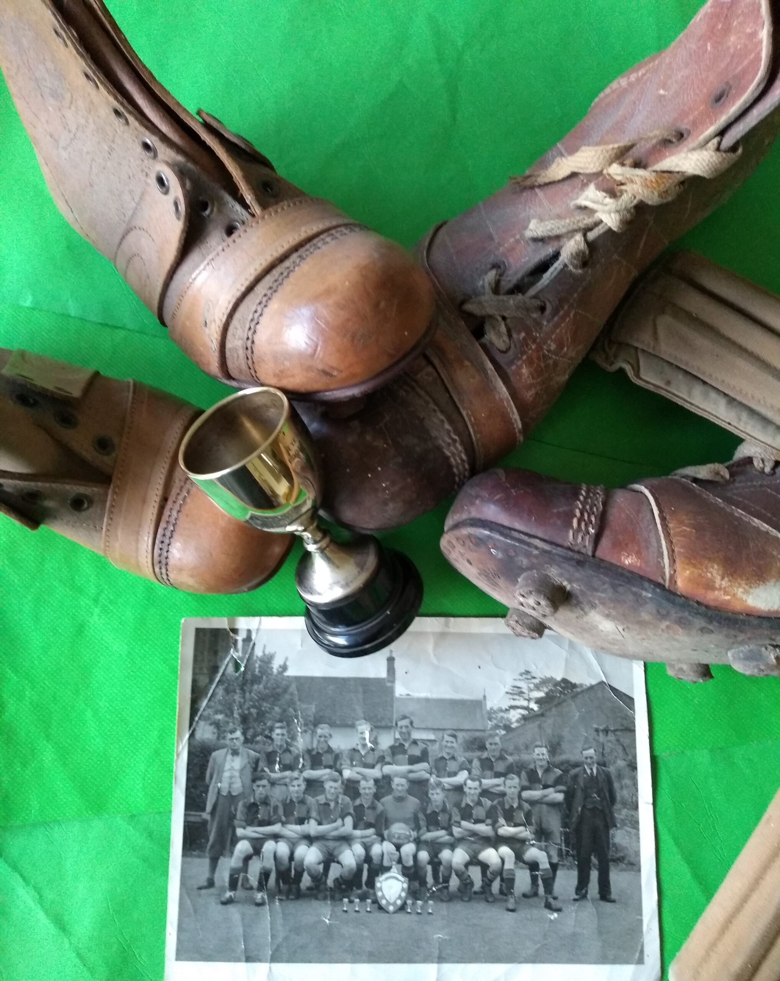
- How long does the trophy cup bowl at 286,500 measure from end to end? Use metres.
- 0.120 m.
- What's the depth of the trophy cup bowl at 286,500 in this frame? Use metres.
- 0.412 m.
